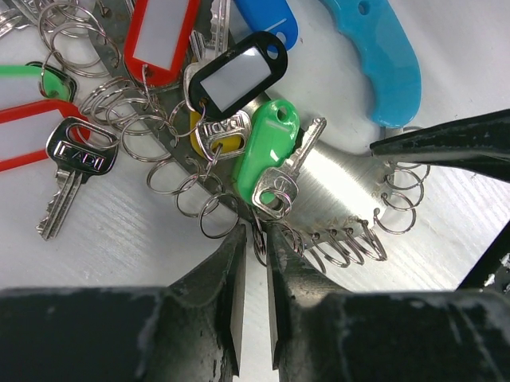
**What translation, in cm, carries the fingertip point onto the blue handle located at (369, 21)? Express it along the camera axes: x right, y down, z forward.**
(5.3, -9.7, -0.8)

**Measured from the gripper fingertips, where does the green tag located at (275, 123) sit? Use cm and the camera axes x right, y down, z forward, and give x, y, z.**
(0.9, -4.8, -1.6)

